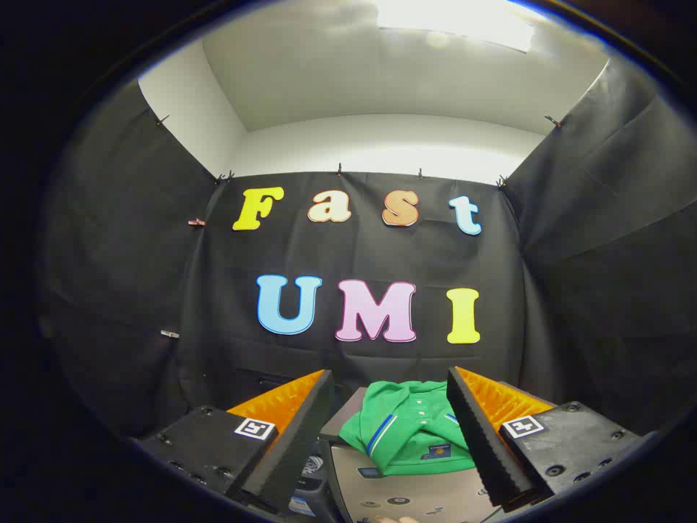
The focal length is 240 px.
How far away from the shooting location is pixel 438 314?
962 mm

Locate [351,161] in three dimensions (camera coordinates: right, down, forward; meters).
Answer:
(-0.005, -0.897, 1.724)

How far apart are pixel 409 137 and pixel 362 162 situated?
55.2 cm

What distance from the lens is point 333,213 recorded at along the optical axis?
123.8 centimetres

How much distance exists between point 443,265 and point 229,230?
3.859ft

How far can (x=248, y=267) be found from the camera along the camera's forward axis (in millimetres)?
1140

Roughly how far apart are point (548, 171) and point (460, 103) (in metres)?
1.556

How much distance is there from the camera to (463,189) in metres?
1.227

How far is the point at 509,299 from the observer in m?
0.920

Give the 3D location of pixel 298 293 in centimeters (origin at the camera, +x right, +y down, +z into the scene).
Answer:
(-23.5, 16.6, 106.7)

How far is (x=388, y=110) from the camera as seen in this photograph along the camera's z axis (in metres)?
1.934

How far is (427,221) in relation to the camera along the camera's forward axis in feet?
3.806

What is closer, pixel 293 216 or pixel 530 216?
pixel 530 216

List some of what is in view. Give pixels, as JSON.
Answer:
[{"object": "folded green garment", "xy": [409, 436]}, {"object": "grey washing machine", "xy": [423, 494]}]

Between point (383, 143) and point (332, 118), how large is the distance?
0.864 metres

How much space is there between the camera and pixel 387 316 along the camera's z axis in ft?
3.239

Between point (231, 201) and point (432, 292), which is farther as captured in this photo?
point (231, 201)
